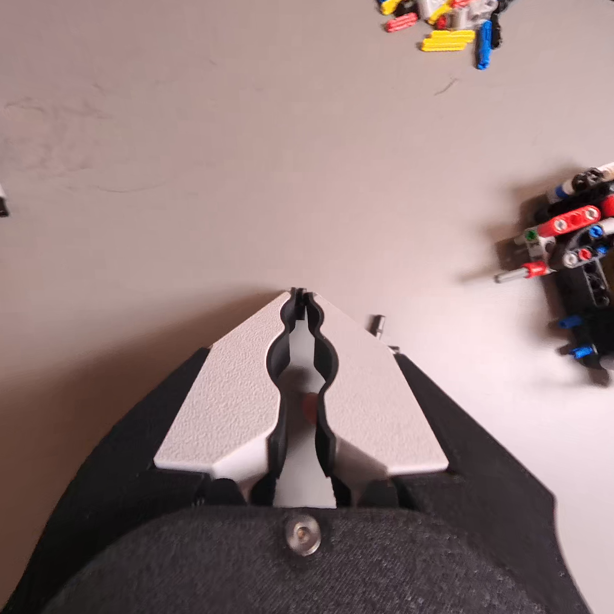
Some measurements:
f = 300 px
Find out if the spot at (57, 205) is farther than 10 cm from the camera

Yep.

